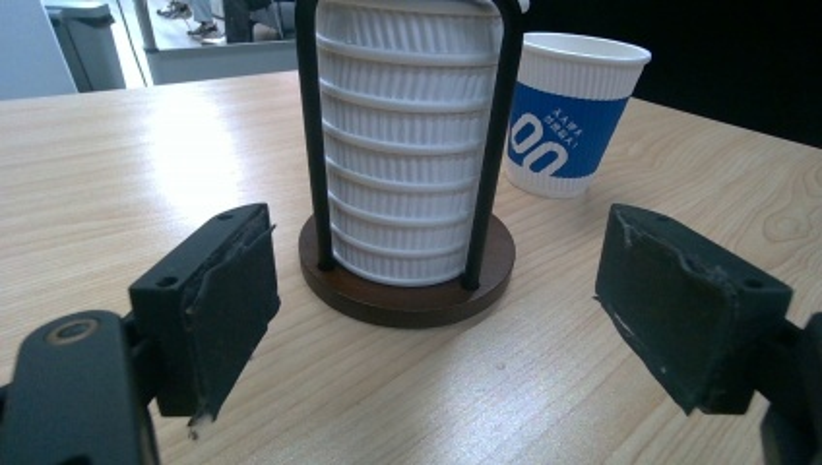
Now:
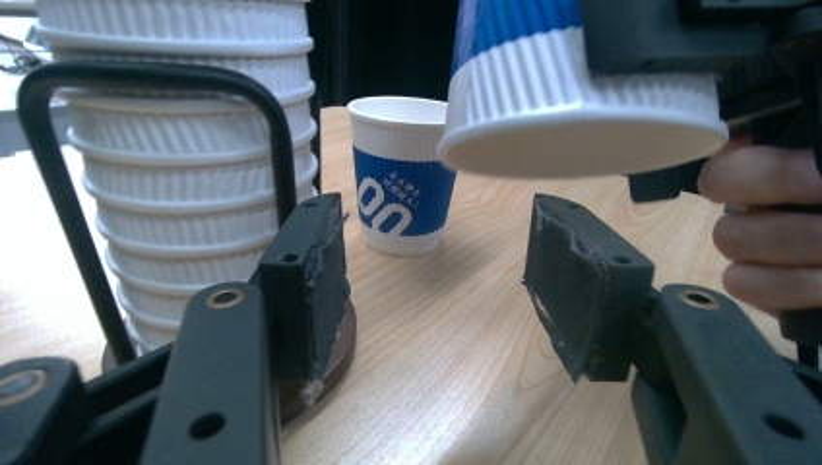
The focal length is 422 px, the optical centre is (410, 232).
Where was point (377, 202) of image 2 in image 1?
[533, 139]
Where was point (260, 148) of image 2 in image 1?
[485, 54]
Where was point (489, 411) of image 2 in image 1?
hidden
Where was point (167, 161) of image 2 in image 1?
[407, 59]
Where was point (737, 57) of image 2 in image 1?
out of view
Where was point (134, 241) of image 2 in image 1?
[358, 135]
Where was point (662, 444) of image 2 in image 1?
on the gripper
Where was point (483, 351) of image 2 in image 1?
hidden
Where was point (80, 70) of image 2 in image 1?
out of view
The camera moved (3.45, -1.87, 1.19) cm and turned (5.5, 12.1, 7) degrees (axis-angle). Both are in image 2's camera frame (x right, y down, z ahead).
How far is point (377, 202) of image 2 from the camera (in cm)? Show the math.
Match in image 1: (533, 139)
Lens distortion: small
With the camera's turn undone = (533, 139) rotated by (-5.5, -12.1, -7) degrees = (430, 175)
Parallax in x = 430 - 377 = 53 px
Pixels from centre = 430 - 410 = 20 px
Depth = (focal length * move right - pixels from centre * move ahead) / parallax = (422 * 3.45 - 20 * 1.19) / 53 = (1455.9 - 23.8) / 53 = 1432.1 / 53 = 27.0 cm
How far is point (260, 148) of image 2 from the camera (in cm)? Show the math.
Match in image 1: (485, 54)
Lens distortion: small
With the camera's turn undone = (485, 54) rotated by (-5.5, -12.1, -7) degrees = (375, 99)
Parallax in x = 375 - 260 = 115 px
Pixels from centre = 375 - 410 = -35 px
Depth = (focal length * move right - pixels from centre * move ahead) / parallax = (422 * 3.45 - (-35) * 1.19) / 115 = (1455.9 - (-41.65)) / 115 = 1497.55 / 115 = 13.0 cm
